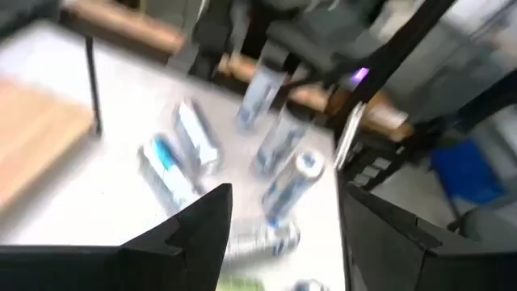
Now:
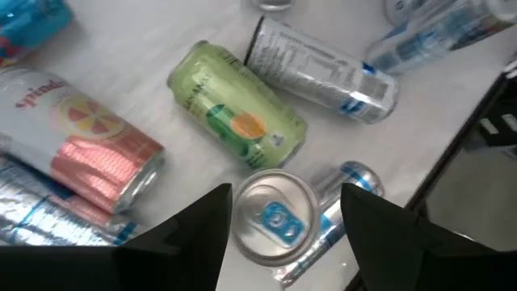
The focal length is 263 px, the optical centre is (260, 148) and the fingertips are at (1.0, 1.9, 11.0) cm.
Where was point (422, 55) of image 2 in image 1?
[293, 197]
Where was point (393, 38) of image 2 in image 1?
[274, 193]
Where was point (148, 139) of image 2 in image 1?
out of view
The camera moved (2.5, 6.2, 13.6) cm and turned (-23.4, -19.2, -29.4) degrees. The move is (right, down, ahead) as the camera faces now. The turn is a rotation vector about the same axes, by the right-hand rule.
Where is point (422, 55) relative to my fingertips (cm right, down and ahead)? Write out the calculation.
In image 1: (293, 197)
Lens distortion: small
With the camera's turn undone = (293, 197) rotated by (23.4, 19.2, 29.4) degrees = (383, 127)
Disparity in y = 127 - 55 = 72 px
Pixels from centre = 127 - 148 = -21 px
Depth = (focal length × move down - pixels from centre × move ahead) / disparity = (263 × 6.2 - (-21) × 13.6) / 72 = (1630.6 - (-285.6)) / 72 = 1916.2 / 72 = 26.6 cm
Right of the camera ≈ 16.6 cm
Down from the camera ≈ -9.6 cm
Offset = (right, down, depth) - fingertips = (16.6, -9.6, 26.6) - (1.0, 1.9, 11.0) = (15.6, -11.5, 15.6) cm
Would the fingertips close on that exact spot? no
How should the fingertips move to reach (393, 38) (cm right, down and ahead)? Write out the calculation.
In image 1: (274, 193)
Lens distortion: small
With the camera's turn undone = (274, 193) rotated by (23.4, 19.2, 29.4) degrees = (367, 113)
Disparity in y = 113 - 38 = 75 px
Pixels from centre = 113 - 148 = -35 px
Depth = (focal length × move down - pixels from centre × move ahead) / disparity = (263 × 6.2 - (-35) × 13.6) / 75 = (1630.6 - (-476)) / 75 = 2106.6 / 75 = 28.1 cm
Right of the camera ≈ 14.3 cm
Down from the camera ≈ -11.9 cm
Offset = (right, down, depth) - fingertips = (14.3, -11.9, 28.1) - (1.0, 1.9, 11.0) = (13.3, -13.8, 17.1) cm
Would the fingertips close on that exact spot? no
